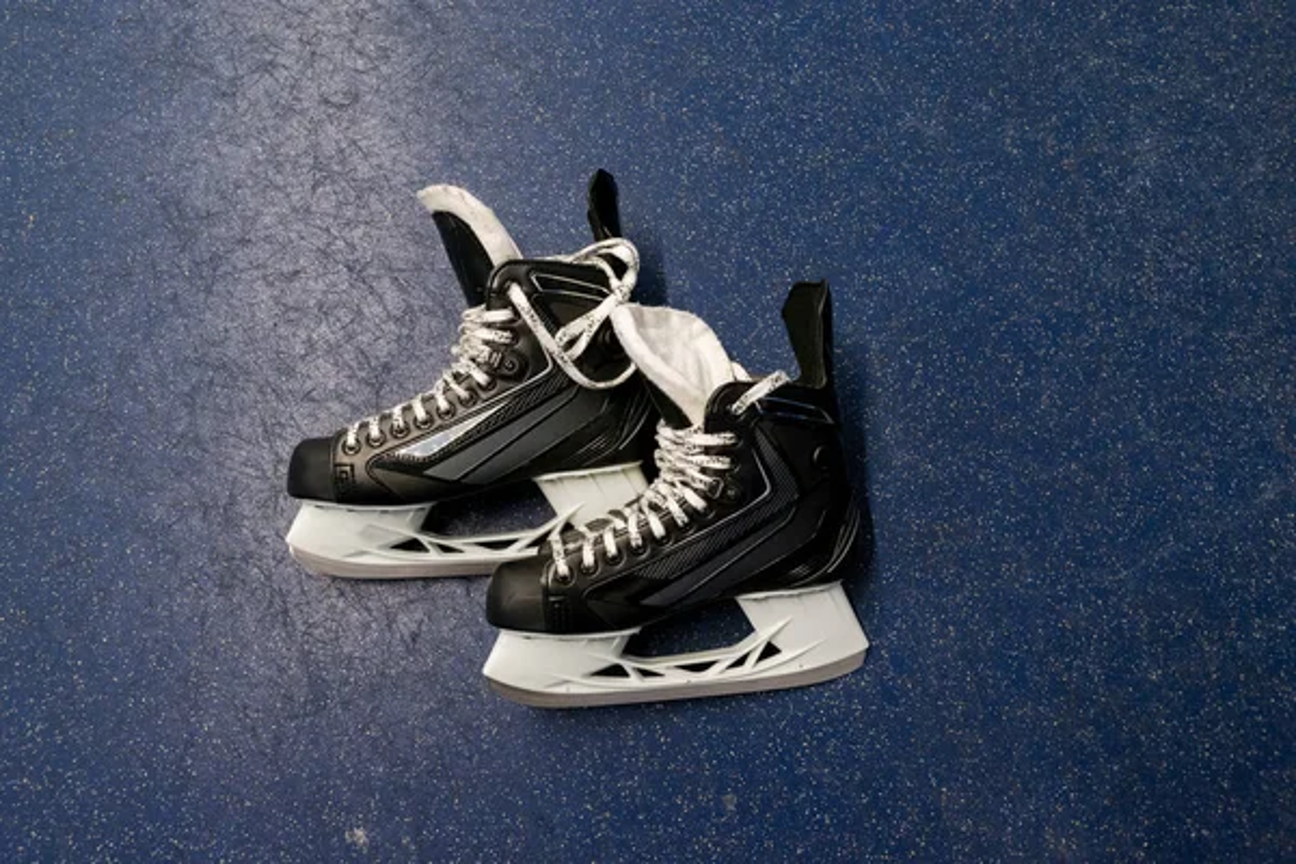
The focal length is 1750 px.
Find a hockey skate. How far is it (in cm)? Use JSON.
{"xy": [700, 534], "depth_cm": 127.4}
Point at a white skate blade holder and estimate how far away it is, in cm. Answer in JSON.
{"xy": [741, 666], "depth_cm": 131.2}
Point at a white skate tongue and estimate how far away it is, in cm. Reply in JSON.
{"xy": [675, 355], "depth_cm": 127.3}
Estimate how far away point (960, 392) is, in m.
1.370
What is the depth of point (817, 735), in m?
1.314
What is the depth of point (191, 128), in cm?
151.7
